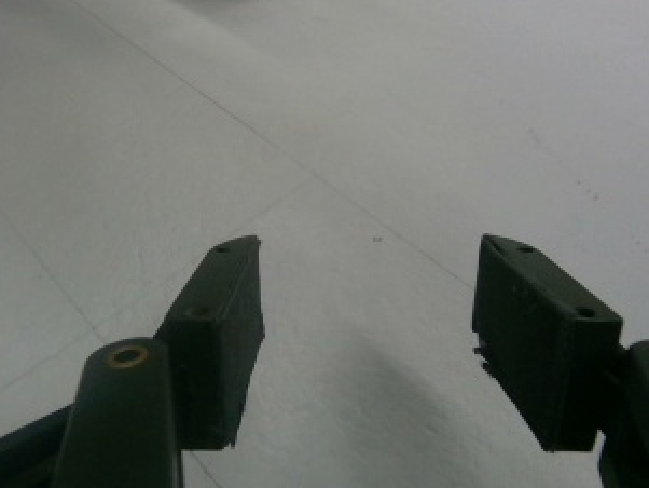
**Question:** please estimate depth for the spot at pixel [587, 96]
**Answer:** 22.2 centimeters

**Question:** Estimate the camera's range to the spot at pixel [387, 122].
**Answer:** 20.3 centimeters

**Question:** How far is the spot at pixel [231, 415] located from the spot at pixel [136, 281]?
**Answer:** 8.7 centimeters

